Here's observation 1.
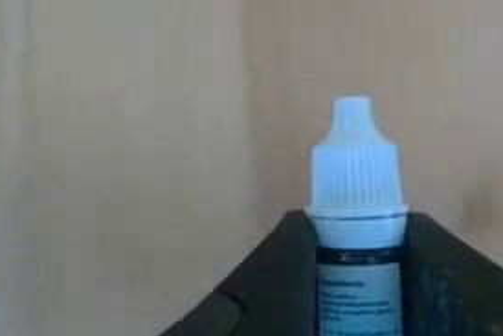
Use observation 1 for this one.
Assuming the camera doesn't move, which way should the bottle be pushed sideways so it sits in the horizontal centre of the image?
left

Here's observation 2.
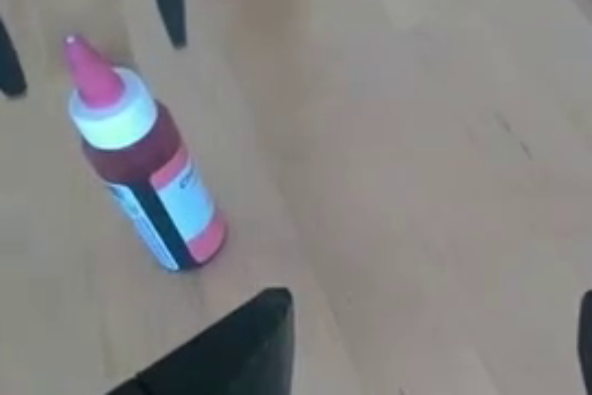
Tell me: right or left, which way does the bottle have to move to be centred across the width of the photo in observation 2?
right

